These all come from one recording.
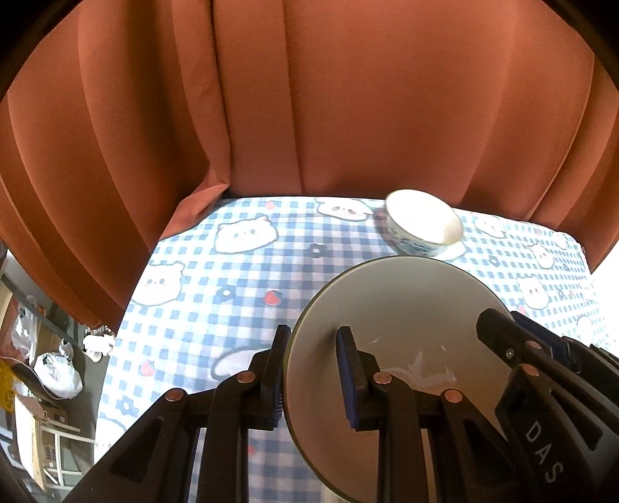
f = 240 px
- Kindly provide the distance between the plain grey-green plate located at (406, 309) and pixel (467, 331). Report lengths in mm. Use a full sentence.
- The plain grey-green plate located at (406, 309) and pixel (467, 331) sit about 40 millimetres from each other.
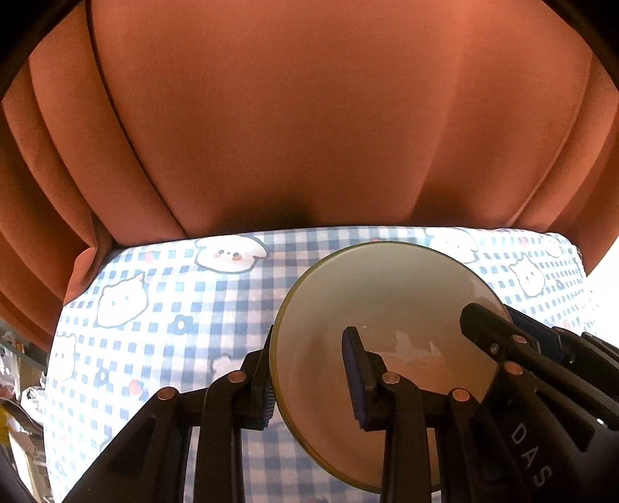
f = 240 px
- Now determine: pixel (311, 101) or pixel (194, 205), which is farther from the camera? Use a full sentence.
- Given pixel (311, 101) and pixel (194, 205), the farther one from the lens is pixel (194, 205).
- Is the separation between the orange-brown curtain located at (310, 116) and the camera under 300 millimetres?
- yes
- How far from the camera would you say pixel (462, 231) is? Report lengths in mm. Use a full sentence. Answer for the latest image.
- As far as I can tell, pixel (462, 231) is 344 millimetres from the camera.
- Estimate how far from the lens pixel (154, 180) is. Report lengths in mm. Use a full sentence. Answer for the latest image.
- Along the camera's viewing axis, pixel (154, 180) is 230 millimetres out.
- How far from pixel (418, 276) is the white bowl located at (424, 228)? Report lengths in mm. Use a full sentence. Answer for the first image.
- The vector from the white bowl located at (424, 228) to pixel (418, 276) has a length of 283 millimetres.
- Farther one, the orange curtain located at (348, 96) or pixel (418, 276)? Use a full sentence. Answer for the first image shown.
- Of the orange curtain located at (348, 96) and pixel (418, 276), the one farther from the camera is the orange curtain located at (348, 96).
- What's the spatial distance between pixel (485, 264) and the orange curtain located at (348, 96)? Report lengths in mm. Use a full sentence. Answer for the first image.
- The distance of pixel (485, 264) from the orange curtain located at (348, 96) is about 363 millimetres.
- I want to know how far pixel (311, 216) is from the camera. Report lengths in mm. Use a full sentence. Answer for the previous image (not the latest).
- In camera coordinates, pixel (311, 216) has a depth of 398 millimetres.
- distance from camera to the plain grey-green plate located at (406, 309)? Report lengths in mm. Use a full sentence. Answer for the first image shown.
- Along the camera's viewing axis, the plain grey-green plate located at (406, 309) is 121 millimetres out.
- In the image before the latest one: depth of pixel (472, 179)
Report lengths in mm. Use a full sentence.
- The z-distance from the camera to pixel (472, 179) is 376 millimetres.
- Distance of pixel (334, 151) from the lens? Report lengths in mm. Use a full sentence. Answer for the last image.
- Along the camera's viewing axis, pixel (334, 151) is 242 millimetres out.
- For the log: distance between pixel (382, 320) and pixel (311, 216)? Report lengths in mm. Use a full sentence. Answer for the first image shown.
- The actual distance between pixel (382, 320) and pixel (311, 216) is close to 303 millimetres.
